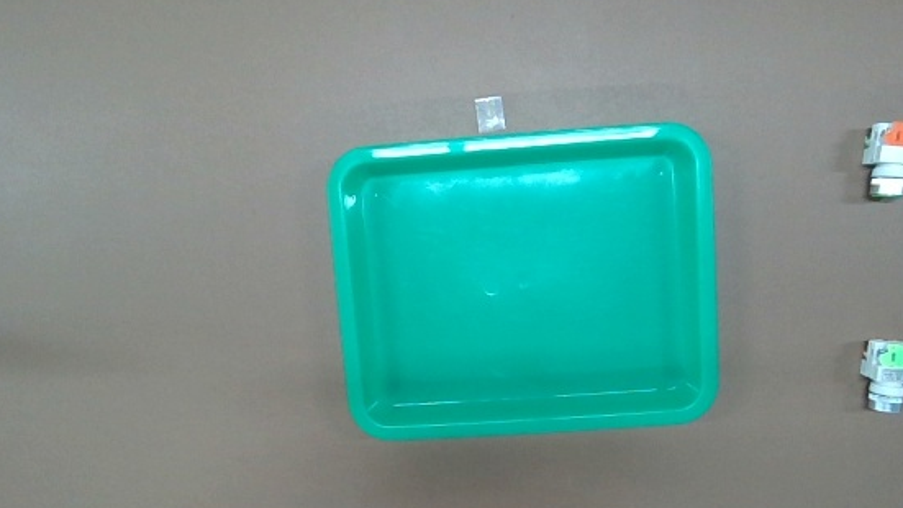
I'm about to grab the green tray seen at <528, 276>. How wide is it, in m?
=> 0.327
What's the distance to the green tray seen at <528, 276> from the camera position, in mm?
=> 584
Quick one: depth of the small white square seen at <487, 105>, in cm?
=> 56.5
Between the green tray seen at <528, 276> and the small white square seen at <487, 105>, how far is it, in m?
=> 0.157
